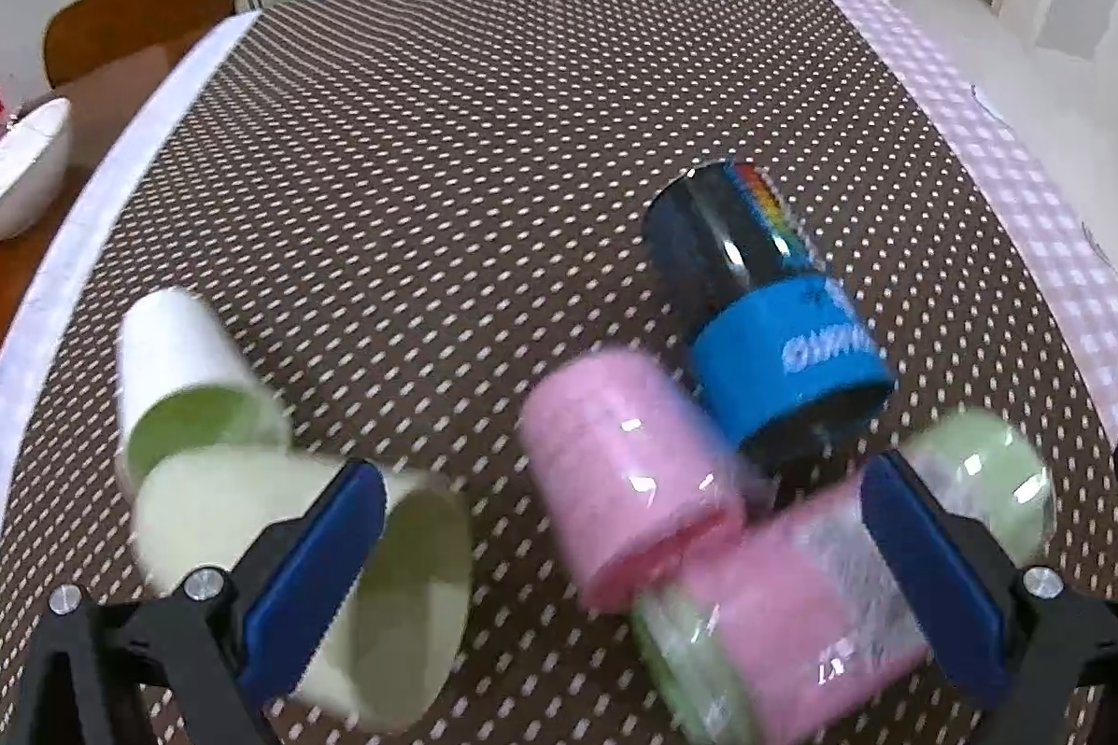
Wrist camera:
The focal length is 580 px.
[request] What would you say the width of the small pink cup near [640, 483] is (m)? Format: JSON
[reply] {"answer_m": 0.053}
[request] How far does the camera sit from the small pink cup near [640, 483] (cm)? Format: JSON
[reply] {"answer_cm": 14.8}
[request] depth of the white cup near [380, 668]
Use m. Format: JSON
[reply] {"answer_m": 0.138}
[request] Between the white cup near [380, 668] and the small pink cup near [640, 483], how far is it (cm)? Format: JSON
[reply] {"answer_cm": 10.2}
